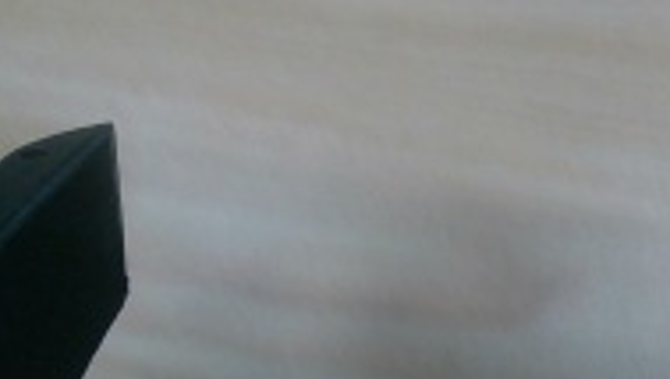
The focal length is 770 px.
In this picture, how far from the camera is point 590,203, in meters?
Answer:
0.171 meters
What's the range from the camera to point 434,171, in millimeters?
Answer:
176 millimeters
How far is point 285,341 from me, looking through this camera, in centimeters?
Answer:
15.9 centimeters
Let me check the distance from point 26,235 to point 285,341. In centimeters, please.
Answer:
9.2 centimeters
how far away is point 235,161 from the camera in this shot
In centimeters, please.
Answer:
18.0 centimeters
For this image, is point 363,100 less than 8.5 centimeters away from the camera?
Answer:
no
